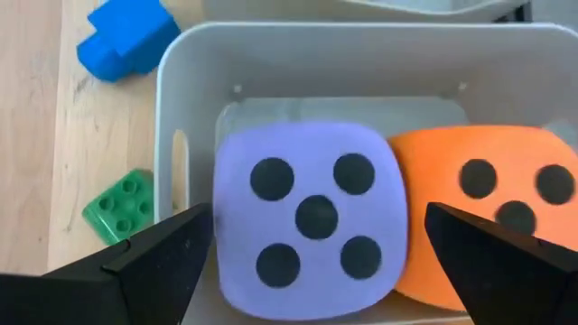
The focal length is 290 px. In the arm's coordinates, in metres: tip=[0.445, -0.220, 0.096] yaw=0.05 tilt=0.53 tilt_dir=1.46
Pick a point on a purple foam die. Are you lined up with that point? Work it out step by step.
Purple foam die: pixel (307, 212)
Where the gripper would land: (317, 214)
Error right in the picture ≈ -0.004 m
Error up in the picture ≈ 0.000 m
Picture right, in the arm's axes = (cos(yaw), sin(yaw)) = (cos(0.05), sin(0.05)) = (0.999, 0.050)
Picture up, in the arm's axes = (-sin(yaw), cos(yaw)) = (-0.050, 0.999)
Move = error right × picture right + error up × picture up = -0.004 × (0.999, 0.050) + 0.000 × (-0.050, 0.999) = (-0.004, 0.000) m
New position = tip + move = (0.445, -0.220) + (-0.004, 0.000) = (0.441, -0.220) m
Length of the move = √((-0.004)² + 0.000²) = 0.004 m
Lined up (within 0.02 m)? 0.004 < 0.02, so yes
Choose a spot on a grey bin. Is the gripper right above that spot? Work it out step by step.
Grey bin: pixel (184, 62)
Where the gripper would land: (317, 214)
Error right in the picture ≈ -0.055 m
Error up in the picture ≈ 0.062 m
Picture right, in the arm's axes = (cos(yaw), sin(yaw)) = (cos(0.05), sin(0.05)) = (0.999, 0.050)
Picture up, in the arm's axes = (-sin(yaw), cos(yaw)) = (-0.050, 0.999)
Move = error right × picture right + error up × picture up = -0.055 × (0.999, 0.050) + 0.062 × (-0.050, 0.999) = (-0.058, 0.059) m
New position = tip + move = (0.445, -0.220) + (-0.058, 0.059) = (0.387, -0.161) m
Length of the move = √((-0.058)² + 0.059²) = 0.083 m
Lined up (within 0.02 m)? 0.083 ≥ 0.02, so no
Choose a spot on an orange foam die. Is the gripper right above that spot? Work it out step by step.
Orange foam die: pixel (489, 208)
Where the gripper would land: (317, 214)
Error right in the picture ≈ 0.069 m
Error up in the picture ≈ 0.003 m
Picture right, in the arm's axes = (cos(yaw), sin(yaw)) = (cos(0.05), sin(0.05)) = (0.999, 0.050)
Picture up, in the arm's axes = (-sin(yaw), cos(yaw)) = (-0.050, 0.999)
Move = error right × picture right + error up × picture up = 0.069 × (0.999, 0.050) + 0.003 × (-0.050, 0.999) = (0.069, 0.006) m
New position = tip + move = (0.445, -0.220) + (0.069, 0.006) = (0.514, -0.214) m
Length of the move = √(0.069² + 0.006²) = 0.069 m
Lined up (within 0.02 m)? 0.069 ≥ 0.02, so no
